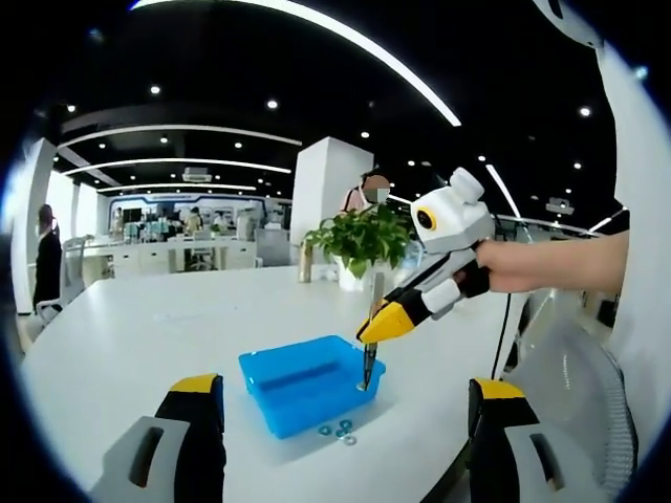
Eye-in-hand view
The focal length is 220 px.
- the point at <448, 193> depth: 193 mm.
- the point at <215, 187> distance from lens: 4556 mm.
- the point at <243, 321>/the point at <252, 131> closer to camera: The point at <243, 321>.
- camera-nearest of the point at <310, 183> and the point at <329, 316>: The point at <329, 316>.
